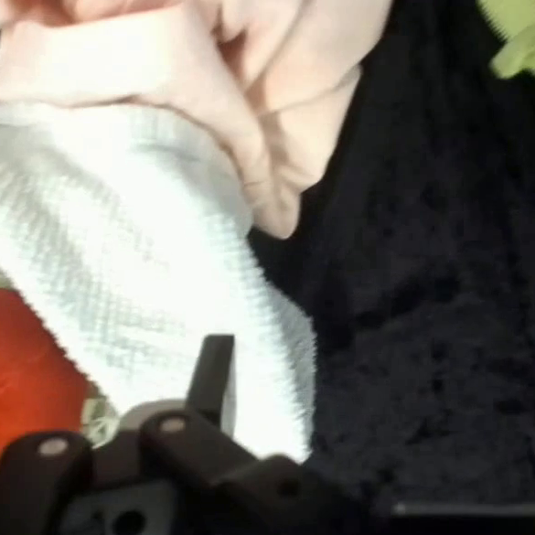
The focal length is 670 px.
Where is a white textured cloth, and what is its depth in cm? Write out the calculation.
Pixel: (74, 201)
Edge pixels: (52, 333), (179, 116)
Span in the image = √((179 - 52)² + (333 - 116)²) = 251 px
Real span ≈ 9.2 cm
Distance from the camera = focal length × real span / span in the image = 670 × 9.2 / 251 = 24.6 cm
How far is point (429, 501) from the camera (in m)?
0.379
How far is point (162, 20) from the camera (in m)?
0.218
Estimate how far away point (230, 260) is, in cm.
25.2
